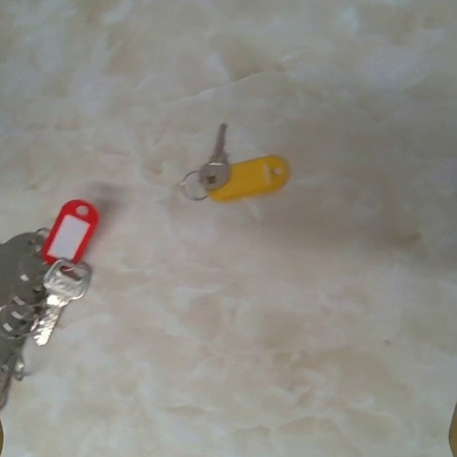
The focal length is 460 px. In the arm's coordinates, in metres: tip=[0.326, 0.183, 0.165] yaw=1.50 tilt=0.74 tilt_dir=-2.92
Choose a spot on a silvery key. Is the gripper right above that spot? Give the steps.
Silvery key: pixel (61, 286)
Going straight down, the gripper lands at: (299, 383)
Gap right in the image ≈ -0.141 m
Gap up in the image ≈ 0.056 m
Image right, in the arm's axes = (cos(yaw), sin(yaw)) = (cos(1.50), sin(1.50)) = (0.071, 0.997)
Image up, in the arm's axes = (-sin(yaw), cos(yaw)) = (-0.997, 0.071)
Move = gap right × image right + gap up × image up = -0.141 × (0.071, 0.997) + 0.056 × (-0.997, 0.071) = (-0.066, -0.137) m
Goal = tip + move = (0.326, 0.183) + (-0.066, -0.137) = (0.260, 0.046) m
Distance to move = √((-0.066)² + (-0.137)²) = 0.152 m
Lined up (within 0.02 m)? 0.152 ≥ 0.02, so no
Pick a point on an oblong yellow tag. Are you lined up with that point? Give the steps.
Oblong yellow tag: pixel (250, 177)
Going straight down, the gripper lands at: (299, 383)
Gap right in the image ≈ -0.022 m
Gap up in the image ≈ 0.116 m
Image right, in the arm's axes = (cos(yaw), sin(yaw)) = (cos(1.50), sin(1.50)) = (0.071, 0.997)
Image up, in the arm's axes = (-sin(yaw), cos(yaw)) = (-0.997, 0.071)
Move = gap right × image right + gap up × image up = -0.022 × (0.071, 0.997) + 0.116 × (-0.997, 0.071) = (-0.117, -0.014) m
Goal = tip + move = (0.326, 0.183) + (-0.117, -0.014) = (0.209, 0.169) m
Distance to move = √((-0.117)² + (-0.014)²) = 0.118 m
Lined up (within 0.02 m)? 0.118 ≥ 0.02, so no
